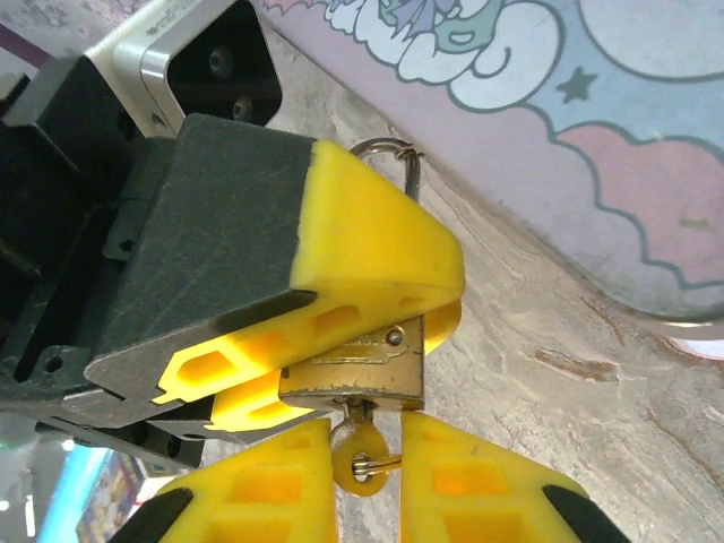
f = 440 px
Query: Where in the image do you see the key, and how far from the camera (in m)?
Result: x=361, y=455, 0.09 m
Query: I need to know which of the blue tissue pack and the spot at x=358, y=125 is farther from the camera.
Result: can't see any blue tissue pack
